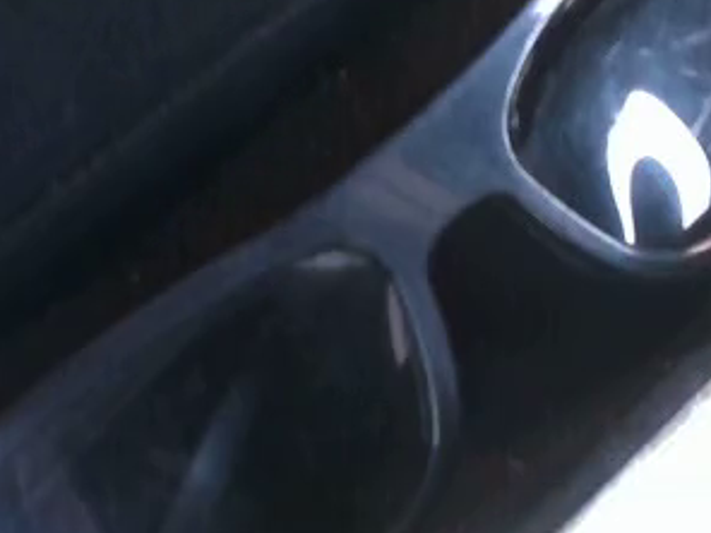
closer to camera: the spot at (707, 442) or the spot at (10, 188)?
the spot at (10, 188)
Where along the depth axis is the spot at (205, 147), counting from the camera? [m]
0.153 m
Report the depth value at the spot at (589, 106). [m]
0.155 m
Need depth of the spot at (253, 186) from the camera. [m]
0.155 m
